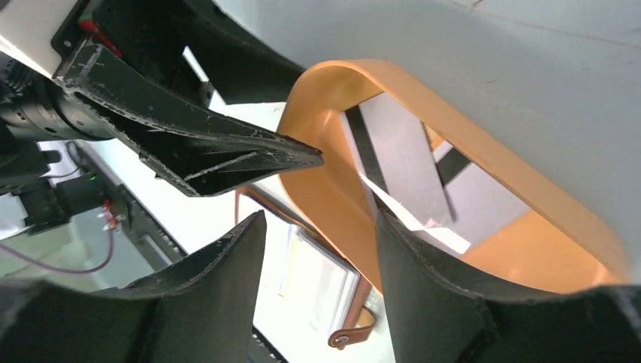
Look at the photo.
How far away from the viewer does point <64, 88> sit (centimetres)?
12.6 cm
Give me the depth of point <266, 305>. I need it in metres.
0.372 m
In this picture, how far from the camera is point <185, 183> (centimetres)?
18.2 cm
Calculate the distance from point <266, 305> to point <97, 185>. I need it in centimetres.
41.3 cm
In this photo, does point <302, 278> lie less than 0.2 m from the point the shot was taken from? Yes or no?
no
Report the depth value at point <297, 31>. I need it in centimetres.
22.1 cm
